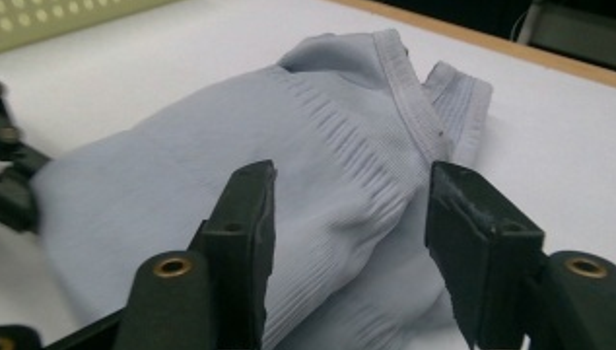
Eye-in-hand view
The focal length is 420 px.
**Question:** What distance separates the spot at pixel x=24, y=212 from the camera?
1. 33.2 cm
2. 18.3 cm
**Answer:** 2.

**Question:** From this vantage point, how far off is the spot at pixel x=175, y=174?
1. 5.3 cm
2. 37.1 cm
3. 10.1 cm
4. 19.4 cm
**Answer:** 4.

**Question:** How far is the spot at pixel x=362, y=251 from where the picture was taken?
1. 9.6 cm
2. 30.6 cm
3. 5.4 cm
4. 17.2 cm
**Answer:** 4.

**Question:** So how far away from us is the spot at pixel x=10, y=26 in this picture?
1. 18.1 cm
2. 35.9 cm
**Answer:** 2.

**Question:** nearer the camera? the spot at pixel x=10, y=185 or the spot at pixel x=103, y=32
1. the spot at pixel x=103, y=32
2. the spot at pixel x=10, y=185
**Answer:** 2.

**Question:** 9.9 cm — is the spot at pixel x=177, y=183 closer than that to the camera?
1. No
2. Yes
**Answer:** 1.

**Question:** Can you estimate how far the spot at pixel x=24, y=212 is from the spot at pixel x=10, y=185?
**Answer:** 1.4 cm

